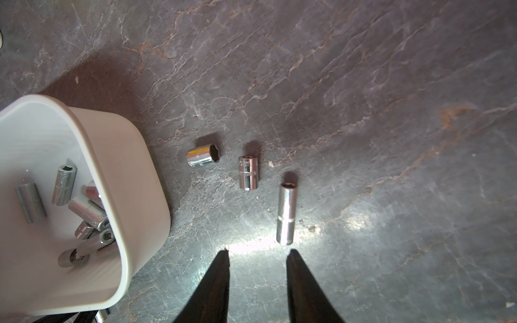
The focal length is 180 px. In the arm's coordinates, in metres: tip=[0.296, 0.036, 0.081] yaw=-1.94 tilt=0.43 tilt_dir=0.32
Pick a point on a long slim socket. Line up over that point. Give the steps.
Long slim socket: at (288, 187)
Spot straight below the gripper: (276, 212)
Offset right in the image: about 0.009 m
Offset up in the image: about 0.021 m
Image right, in the arm's axes = (cos(yaw), sin(yaw)) = (cos(-1.94), sin(-1.94)) = (-0.361, -0.933)
Image up, in the arm's axes = (-sin(yaw), cos(yaw)) = (0.933, -0.361)
Move = offset right * image right + offset up * image up = 0.009 * (-0.361, -0.933) + 0.021 * (0.933, -0.361) = (0.016, -0.016) m
Target = tip + move = (0.296, 0.036) + (0.016, -0.016) = (0.312, 0.020) m
Length of the move = sqrt(0.016^2 + (-0.016)^2) = 0.023 m
Lined up to begin with (within 0.02 m)? 0.023 >= 0.02, so no
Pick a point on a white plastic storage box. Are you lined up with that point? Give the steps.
White plastic storage box: at (51, 135)
Spot straight below the gripper: (276, 212)
Offset right in the image: about -0.239 m
Offset up in the image: about 0.059 m
Image right, in the arm's axes = (cos(yaw), sin(yaw)) = (cos(-1.94), sin(-1.94)) = (-0.361, -0.933)
Image up, in the arm's axes = (-sin(yaw), cos(yaw)) = (0.933, -0.361)
Move = offset right * image right + offset up * image up = -0.239 * (-0.361, -0.933) + 0.059 * (0.933, -0.361) = (0.141, 0.202) m
Target = tip + move = (0.296, 0.036) + (0.141, 0.202) = (0.437, 0.238) m
Length of the move = sqrt(0.141^2 + 0.202^2) = 0.246 m
Lined up (within 0.02 m)? 0.246 >= 0.02, so no
